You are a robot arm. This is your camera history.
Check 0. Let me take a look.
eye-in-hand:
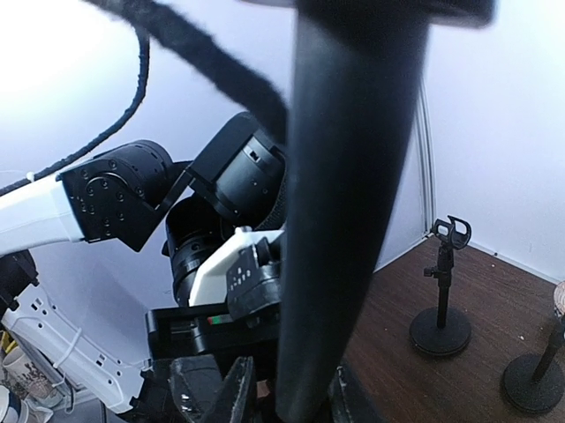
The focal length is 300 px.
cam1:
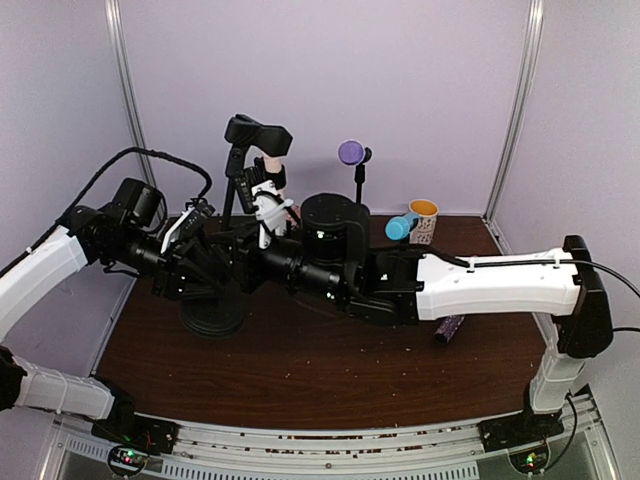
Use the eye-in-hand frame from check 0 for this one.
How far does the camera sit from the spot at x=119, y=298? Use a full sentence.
The estimated depth of the spot at x=119, y=298 from the camera is 50.0 cm.
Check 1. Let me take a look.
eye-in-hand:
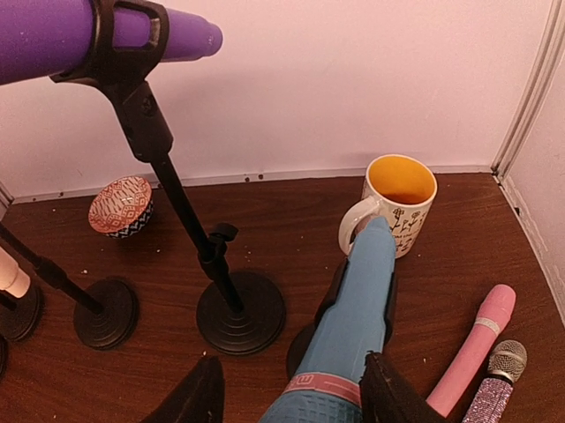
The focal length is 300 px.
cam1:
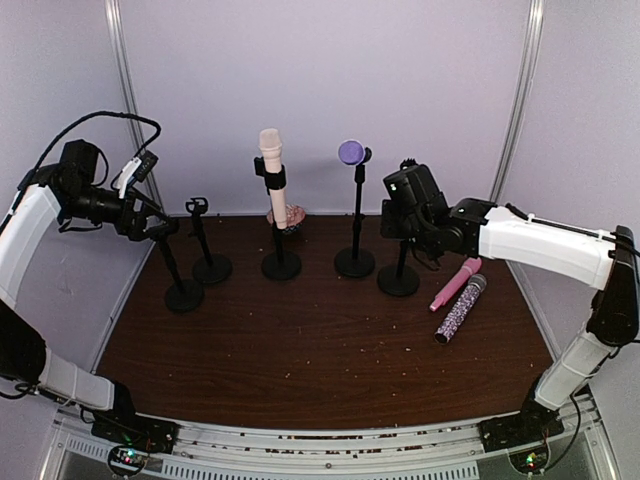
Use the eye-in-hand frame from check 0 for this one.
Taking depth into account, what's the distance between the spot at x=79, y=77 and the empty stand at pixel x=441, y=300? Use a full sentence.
The distance from the spot at x=79, y=77 to the empty stand at pixel x=441, y=300 is 69.5 cm.
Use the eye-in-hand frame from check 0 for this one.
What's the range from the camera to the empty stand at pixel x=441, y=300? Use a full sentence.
The distance between the lens and the empty stand at pixel x=441, y=300 is 42.0 cm.
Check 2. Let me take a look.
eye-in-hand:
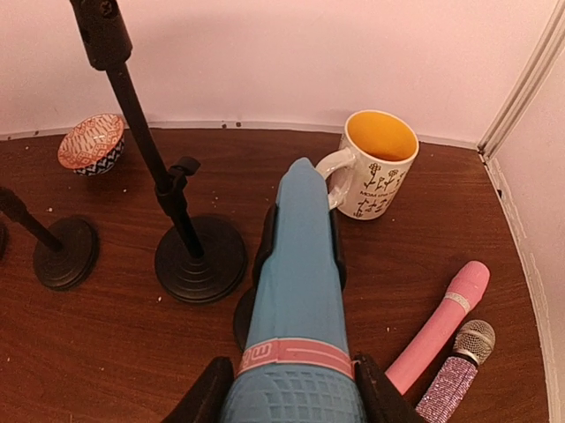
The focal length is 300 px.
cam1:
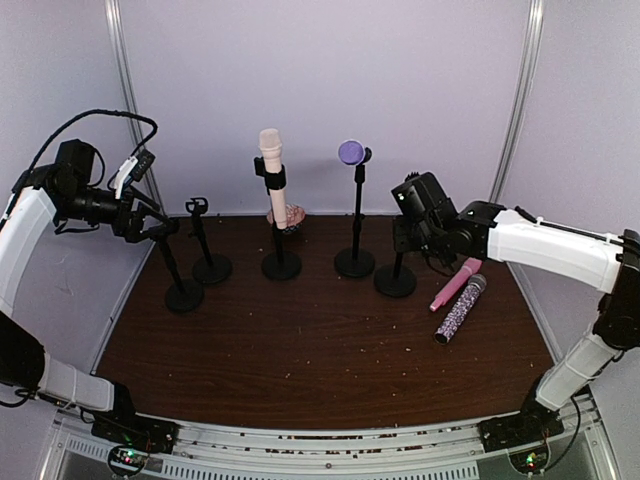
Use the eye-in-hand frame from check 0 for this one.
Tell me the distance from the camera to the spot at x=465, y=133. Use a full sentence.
The spot at x=465, y=133 has a depth from the camera of 58.5 cm.
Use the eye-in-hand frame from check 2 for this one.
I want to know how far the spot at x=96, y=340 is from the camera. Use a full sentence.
Seen from the camera, the spot at x=96, y=340 lies at a depth of 27.9 cm.
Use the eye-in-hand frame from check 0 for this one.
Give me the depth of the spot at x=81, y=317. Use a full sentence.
The camera is separated from the spot at x=81, y=317 by 47.5 cm.
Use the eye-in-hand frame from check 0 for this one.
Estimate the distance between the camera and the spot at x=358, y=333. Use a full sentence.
The spot at x=358, y=333 appears at a camera distance of 51.7 cm.
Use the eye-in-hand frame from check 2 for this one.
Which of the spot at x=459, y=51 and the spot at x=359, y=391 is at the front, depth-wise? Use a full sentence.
Weighing the spot at x=459, y=51 against the spot at x=359, y=391 for camera distance, the nearer is the spot at x=359, y=391.
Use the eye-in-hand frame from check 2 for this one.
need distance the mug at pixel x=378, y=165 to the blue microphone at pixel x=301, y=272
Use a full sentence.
A straight line from the mug at pixel x=378, y=165 to the blue microphone at pixel x=301, y=272 would be 21.6 cm long.
